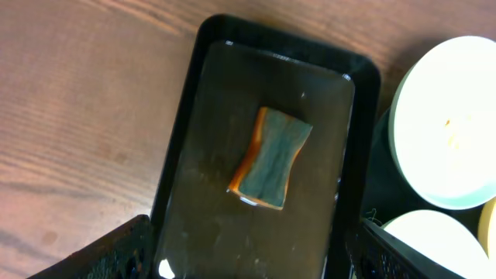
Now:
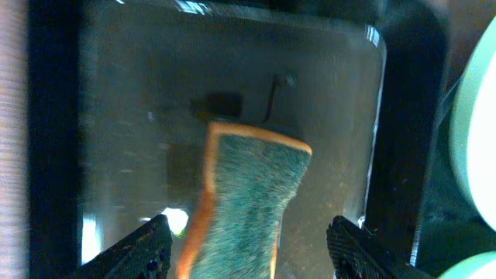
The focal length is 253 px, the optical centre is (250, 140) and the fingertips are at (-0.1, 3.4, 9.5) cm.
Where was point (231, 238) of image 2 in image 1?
[265, 167]
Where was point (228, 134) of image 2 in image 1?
[271, 110]
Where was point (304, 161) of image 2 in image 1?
[308, 131]
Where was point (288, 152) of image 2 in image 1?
[301, 123]
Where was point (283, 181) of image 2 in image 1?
[296, 137]
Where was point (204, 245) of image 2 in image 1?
[253, 164]
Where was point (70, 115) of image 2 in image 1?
[192, 95]
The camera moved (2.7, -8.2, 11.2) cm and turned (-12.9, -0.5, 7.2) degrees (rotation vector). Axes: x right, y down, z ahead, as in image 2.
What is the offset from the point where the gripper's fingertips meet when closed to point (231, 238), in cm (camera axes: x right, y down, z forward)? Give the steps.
In image 1: (265, 167)
Lens distortion: small
Without the rotation = (265, 167) rotated by (12.9, 0.5, -7.2) degrees = (267, 108)
Disparity in y = 108 − 238 = -130 px
Pixels from centre = 108 − 140 = -32 px
Depth = (focal length × move down − pixels from centre × move ahead) / disparity = (253 × (-8.2) − (-32) × 11.2) / (-130) = (-2074.6 − (-358.4)) / (-130) = -1716.2 / (-130) = 13.2 cm
Right of the camera = (x − centre x) × depth / focal length = (231 − 250) × 13.2 / 253 = -1.0 cm
Down from the camera = (y − centre y) × depth / focal length = (238 − 140) × 13.2 / 253 = 5.1 cm
Offset = (right, down, depth) − fingertips = (-1.0, 5.1, 13.2) − (-0.1, 3.4, 9.5) = (-0.9, 1.7, 3.7) cm
Between the fingers? no
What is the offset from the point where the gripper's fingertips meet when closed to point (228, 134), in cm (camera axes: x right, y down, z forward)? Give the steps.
In image 1: (271, 110)
Lens distortion: small
Without the rotation = (271, 110) rotated by (12.9, 0.5, -7.2) degrees = (267, 47)
Disparity in y = 47 − 134 = -87 px
Pixels from centre = 47 − 140 = -93 px
Depth = (focal length × move down − pixels from centre × move ahead) / disparity = (253 × (-8.2) − (-93) × 11.2) / (-87) = (-2074.6 − (-1041.6)) / (-87) = -1033 / (-87) = 11.9 cm
Right of the camera = (x − centre x) × depth / focal length = (228 − 250) × 11.9 / 253 = -1.0 cm
Down from the camera = (y − centre y) × depth / focal length = (134 − 140) × 11.9 / 253 = -0.3 cm
Offset = (right, down, depth) − fingertips = (-1.0, -0.3, 11.9) − (-0.1, 3.4, 9.5) = (-0.9, -3.7, 2.4) cm
Between the fingers? no
